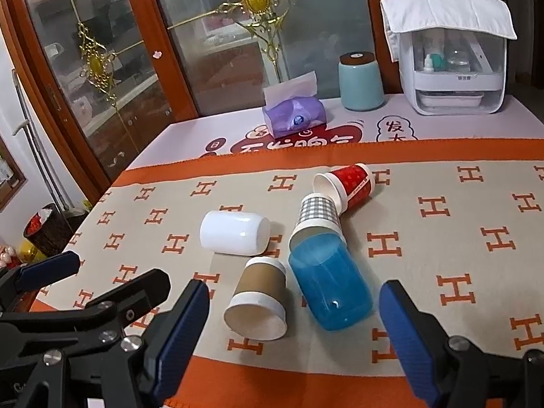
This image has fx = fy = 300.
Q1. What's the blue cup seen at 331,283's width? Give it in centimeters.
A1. approximately 6.8 cm

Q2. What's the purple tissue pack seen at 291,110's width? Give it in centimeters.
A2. approximately 13.1 cm

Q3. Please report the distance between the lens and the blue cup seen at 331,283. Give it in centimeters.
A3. approximately 30.9 cm

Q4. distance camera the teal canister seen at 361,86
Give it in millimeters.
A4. approximately 662 mm

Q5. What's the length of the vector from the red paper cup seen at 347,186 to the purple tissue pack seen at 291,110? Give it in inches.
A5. approximately 12.6 in

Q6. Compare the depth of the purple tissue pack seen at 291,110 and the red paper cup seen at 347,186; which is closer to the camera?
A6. the red paper cup

